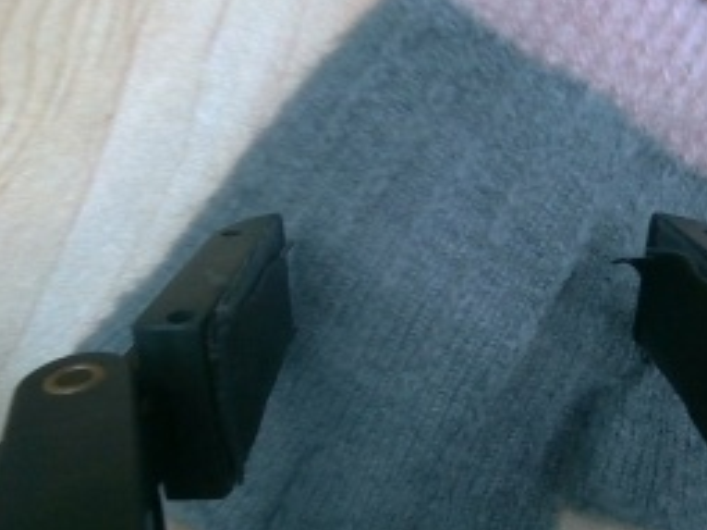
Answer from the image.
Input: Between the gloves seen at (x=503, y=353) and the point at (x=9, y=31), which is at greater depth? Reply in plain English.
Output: Of the gloves seen at (x=503, y=353) and the point at (x=9, y=31), the one with the larger depth is the point at (x=9, y=31).
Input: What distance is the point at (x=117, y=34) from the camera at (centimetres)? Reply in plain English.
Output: Looking through the camera, the point at (x=117, y=34) is about 13.6 cm away.
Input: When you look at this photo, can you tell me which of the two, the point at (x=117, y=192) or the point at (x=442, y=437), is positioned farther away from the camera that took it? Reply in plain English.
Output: Given the point at (x=117, y=192) and the point at (x=442, y=437), the farther one from the lens is the point at (x=117, y=192).
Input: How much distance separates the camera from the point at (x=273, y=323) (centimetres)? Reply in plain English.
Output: The point at (x=273, y=323) has a depth from the camera of 9.2 cm.
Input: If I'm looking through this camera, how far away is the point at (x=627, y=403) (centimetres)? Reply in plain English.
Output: From the viewpoint of this photo, the point at (x=627, y=403) is 9.9 cm away.
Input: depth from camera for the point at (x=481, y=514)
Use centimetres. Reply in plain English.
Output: The z-distance from the camera to the point at (x=481, y=514) is 9.9 cm.
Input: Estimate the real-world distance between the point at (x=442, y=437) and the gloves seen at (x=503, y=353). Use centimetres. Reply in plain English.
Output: A string stretched from the point at (x=442, y=437) to the gloves seen at (x=503, y=353) would measure 1.7 cm.
